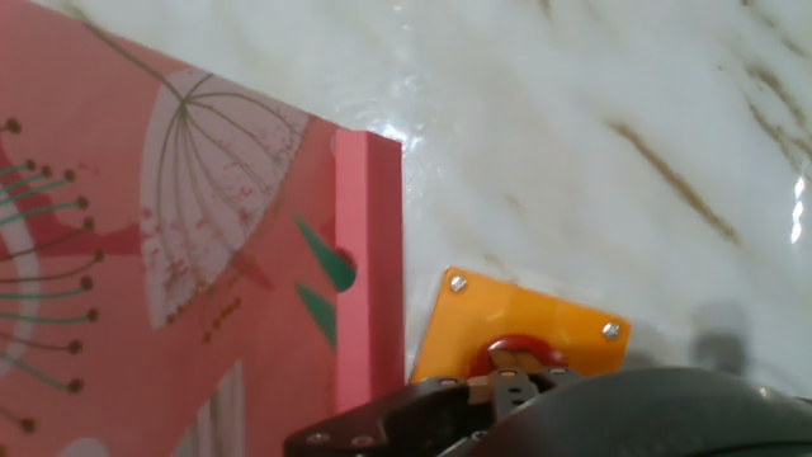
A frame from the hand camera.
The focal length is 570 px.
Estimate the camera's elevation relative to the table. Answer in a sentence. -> It's 30.0 centimeters up.
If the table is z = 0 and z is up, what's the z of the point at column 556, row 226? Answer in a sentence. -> Its height is 0.0 centimeters.
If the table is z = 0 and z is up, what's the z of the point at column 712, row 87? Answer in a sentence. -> It's 0.0 centimeters up.
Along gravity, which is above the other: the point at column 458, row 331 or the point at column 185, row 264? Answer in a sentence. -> It's the point at column 185, row 264.
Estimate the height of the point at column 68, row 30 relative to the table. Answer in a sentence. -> It's 14.6 centimeters up.
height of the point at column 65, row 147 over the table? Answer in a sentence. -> Its height is 14.6 centimeters.
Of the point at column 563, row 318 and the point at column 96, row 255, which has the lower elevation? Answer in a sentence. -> The point at column 563, row 318 is lower.
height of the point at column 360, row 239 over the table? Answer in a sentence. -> It's 2.7 centimeters up.
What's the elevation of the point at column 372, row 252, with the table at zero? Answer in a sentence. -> Its height is 2.4 centimeters.
